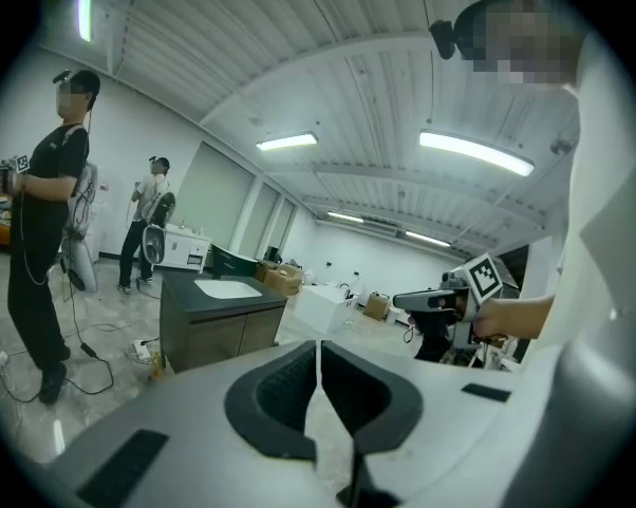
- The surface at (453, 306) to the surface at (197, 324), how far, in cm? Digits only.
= 93.3
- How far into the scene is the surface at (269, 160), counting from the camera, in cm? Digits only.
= 340.2
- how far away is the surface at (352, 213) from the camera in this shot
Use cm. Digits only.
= 471.1
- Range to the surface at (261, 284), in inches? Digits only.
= 53.9
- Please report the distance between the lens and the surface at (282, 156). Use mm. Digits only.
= 3120
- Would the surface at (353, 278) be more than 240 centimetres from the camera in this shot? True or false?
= true
